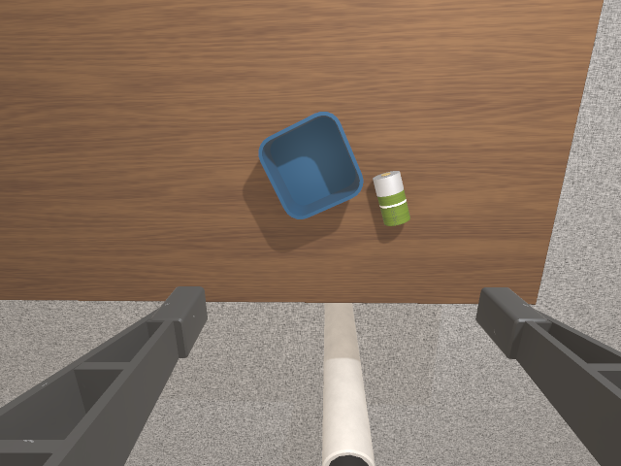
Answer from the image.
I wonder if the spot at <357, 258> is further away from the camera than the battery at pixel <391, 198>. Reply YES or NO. YES
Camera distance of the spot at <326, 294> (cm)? about 46.8 cm
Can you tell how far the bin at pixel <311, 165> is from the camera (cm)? about 40.9 cm
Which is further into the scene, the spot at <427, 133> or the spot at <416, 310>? the spot at <416, 310>
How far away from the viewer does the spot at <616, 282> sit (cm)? about 120.3 cm
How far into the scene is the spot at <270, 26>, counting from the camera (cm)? about 36.6 cm
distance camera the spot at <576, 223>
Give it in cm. about 114.3 cm
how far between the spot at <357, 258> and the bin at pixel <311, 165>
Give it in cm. about 14.2 cm
